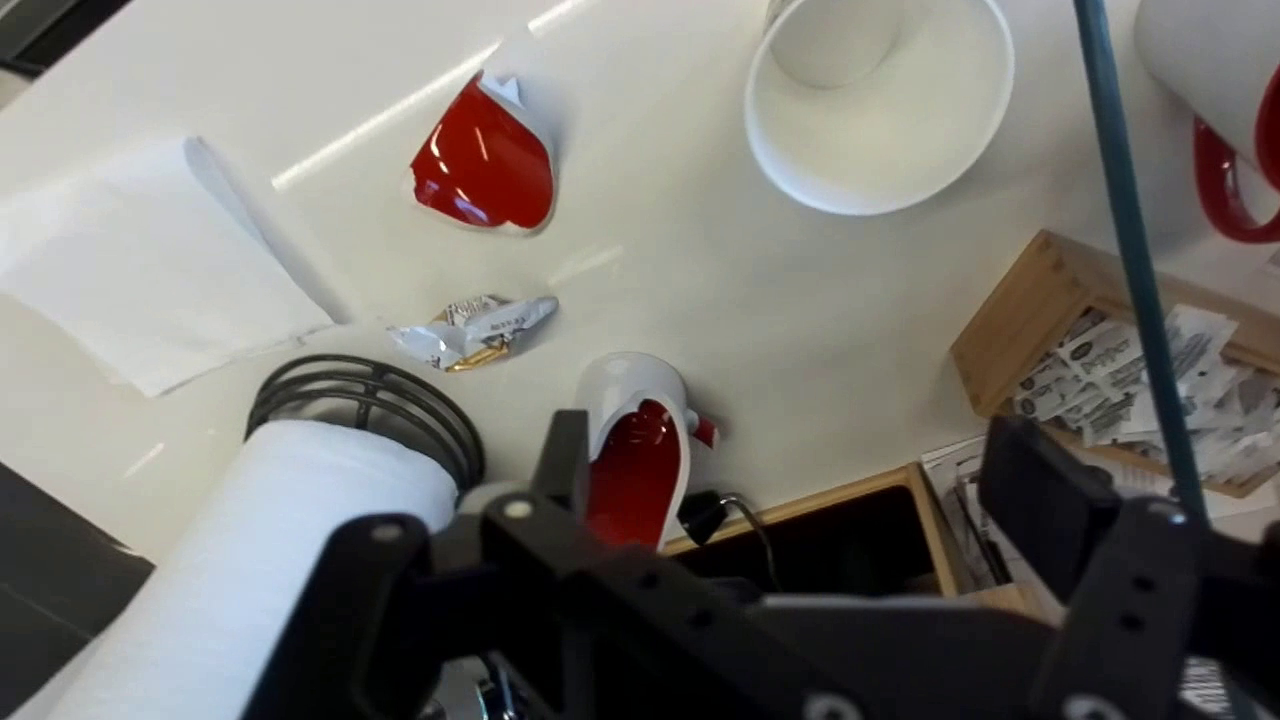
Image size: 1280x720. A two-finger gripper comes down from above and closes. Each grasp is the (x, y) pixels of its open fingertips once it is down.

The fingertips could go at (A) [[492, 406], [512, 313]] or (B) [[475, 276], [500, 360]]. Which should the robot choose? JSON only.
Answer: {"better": "B", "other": "finger_hits_object"}

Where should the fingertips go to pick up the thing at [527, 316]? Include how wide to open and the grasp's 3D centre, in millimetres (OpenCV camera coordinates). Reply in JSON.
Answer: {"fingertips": [[483, 265], [493, 371]], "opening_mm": 79, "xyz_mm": [-95, -25, 444]}

